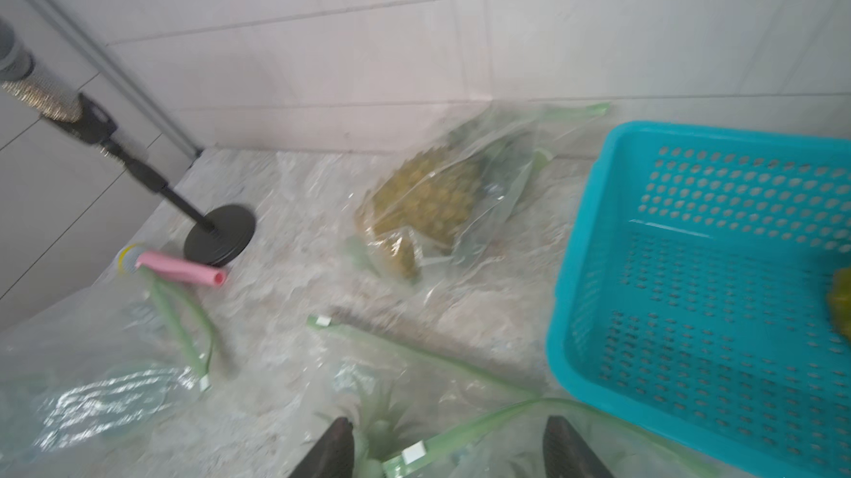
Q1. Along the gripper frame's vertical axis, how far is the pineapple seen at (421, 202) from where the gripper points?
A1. down 23 mm

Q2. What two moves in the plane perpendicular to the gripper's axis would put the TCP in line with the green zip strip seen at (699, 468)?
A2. right 202 mm / down 179 mm

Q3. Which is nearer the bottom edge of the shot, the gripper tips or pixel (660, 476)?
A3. pixel (660, 476)

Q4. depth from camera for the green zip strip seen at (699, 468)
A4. approximately 263 mm

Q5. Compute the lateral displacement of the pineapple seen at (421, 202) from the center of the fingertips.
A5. left 29 mm

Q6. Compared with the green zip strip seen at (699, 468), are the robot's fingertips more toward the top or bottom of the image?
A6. top

